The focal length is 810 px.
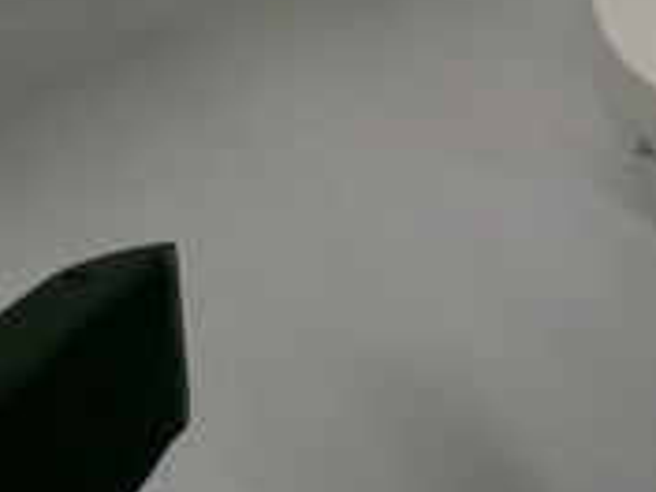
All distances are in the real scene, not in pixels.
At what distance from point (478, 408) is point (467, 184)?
0.059 m

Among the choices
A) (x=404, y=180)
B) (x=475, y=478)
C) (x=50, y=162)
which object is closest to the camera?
(x=475, y=478)

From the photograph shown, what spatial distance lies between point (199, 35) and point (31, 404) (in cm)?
21.6

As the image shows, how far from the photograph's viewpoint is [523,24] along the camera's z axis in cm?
22.3

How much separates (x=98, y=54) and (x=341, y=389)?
16.3cm

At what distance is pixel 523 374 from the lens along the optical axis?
0.165 meters

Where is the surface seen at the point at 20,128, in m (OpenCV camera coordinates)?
(-0.094, -0.037, 0.276)

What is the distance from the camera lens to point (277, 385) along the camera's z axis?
0.186m

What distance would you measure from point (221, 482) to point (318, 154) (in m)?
0.088

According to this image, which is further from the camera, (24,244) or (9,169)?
(9,169)

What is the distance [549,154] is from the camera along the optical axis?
19.3cm

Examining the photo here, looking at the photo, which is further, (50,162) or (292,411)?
(50,162)

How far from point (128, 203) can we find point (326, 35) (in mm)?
76

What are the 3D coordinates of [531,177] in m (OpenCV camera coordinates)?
(0.049, -0.017, 0.192)

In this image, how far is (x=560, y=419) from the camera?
0.512 feet

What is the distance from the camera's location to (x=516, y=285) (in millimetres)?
177

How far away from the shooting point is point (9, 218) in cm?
25.2

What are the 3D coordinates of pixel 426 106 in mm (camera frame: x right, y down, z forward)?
(27, -38, 218)

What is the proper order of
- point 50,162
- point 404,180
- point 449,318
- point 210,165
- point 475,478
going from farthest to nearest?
point 50,162
point 210,165
point 404,180
point 449,318
point 475,478

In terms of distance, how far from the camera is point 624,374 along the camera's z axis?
0.512 feet

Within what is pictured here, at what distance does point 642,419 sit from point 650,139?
62 millimetres

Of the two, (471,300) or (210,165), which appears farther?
(210,165)

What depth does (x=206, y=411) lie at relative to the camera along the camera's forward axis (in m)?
0.189
